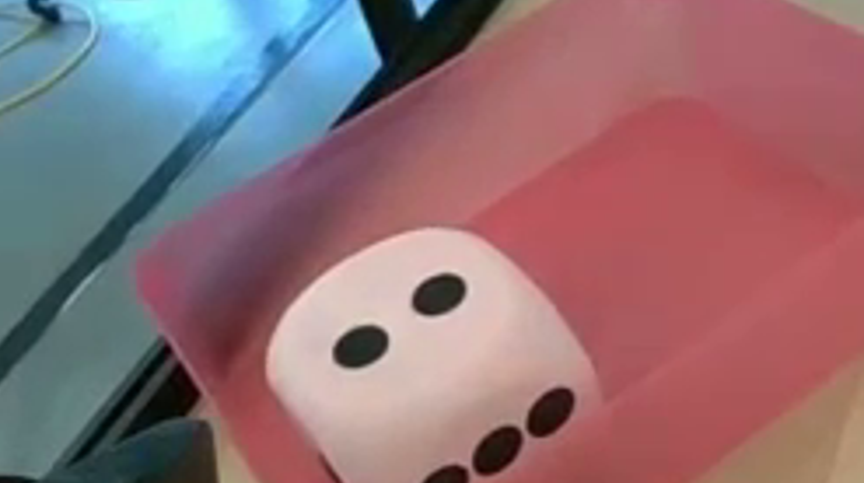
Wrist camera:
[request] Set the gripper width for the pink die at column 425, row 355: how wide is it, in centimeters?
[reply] ~8 centimeters.
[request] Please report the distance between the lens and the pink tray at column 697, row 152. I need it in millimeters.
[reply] ~482 millimeters.
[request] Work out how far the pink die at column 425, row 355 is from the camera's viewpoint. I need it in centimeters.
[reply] ~32 centimeters.
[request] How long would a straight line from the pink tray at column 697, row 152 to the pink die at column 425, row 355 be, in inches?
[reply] ~8 inches.
